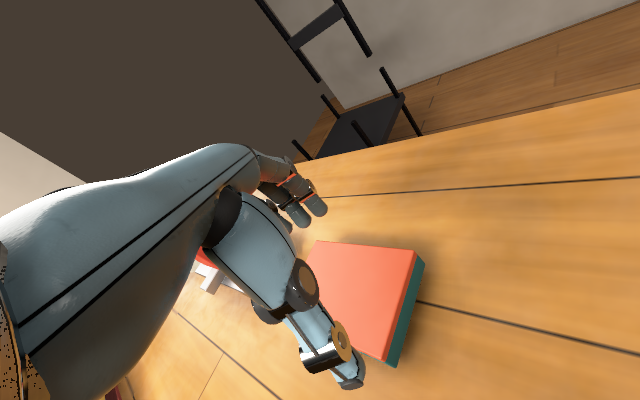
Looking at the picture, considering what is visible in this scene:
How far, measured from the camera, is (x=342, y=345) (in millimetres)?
128

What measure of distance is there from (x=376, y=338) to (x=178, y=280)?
20.7 cm

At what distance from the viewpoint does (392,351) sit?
0.233m

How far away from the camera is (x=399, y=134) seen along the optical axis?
2194 mm

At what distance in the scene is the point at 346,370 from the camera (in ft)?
0.437

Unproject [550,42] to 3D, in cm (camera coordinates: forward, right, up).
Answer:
(177.5, 147.0, 100.4)

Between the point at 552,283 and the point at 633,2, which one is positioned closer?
the point at 552,283

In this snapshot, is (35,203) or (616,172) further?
(616,172)

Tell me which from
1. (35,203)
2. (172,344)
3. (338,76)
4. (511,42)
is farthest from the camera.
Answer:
(338,76)

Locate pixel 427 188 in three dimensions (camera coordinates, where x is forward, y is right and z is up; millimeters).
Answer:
(356, 138, 15)

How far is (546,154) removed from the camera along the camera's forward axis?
0.933 feet

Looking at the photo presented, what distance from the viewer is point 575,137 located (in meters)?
0.276

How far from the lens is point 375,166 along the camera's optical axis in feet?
1.491

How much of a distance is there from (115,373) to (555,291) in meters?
0.274

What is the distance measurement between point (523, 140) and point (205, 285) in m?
0.473

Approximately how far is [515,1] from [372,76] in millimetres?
1157

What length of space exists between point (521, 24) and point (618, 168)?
2261mm

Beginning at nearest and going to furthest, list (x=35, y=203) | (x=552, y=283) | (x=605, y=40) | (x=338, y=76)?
(x=35, y=203) → (x=552, y=283) → (x=605, y=40) → (x=338, y=76)

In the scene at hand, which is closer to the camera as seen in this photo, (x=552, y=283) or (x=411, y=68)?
(x=552, y=283)

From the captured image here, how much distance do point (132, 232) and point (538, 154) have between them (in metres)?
0.357

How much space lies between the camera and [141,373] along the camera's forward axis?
51.6 cm

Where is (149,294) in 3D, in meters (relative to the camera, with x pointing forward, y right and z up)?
(0.061, -0.037, -0.021)

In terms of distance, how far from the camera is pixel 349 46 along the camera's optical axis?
98.49 inches
